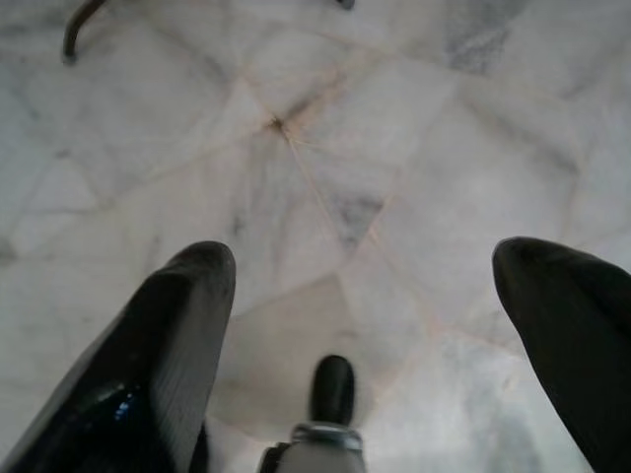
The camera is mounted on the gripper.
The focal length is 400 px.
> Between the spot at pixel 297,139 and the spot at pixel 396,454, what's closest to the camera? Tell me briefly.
the spot at pixel 396,454
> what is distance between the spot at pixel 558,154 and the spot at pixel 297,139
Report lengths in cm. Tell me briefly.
Looks like 49.5 centimetres.
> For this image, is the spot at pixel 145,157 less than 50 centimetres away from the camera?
Nope
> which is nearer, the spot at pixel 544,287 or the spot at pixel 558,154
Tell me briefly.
The closer one is the spot at pixel 544,287.
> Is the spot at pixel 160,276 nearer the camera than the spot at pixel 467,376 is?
Yep
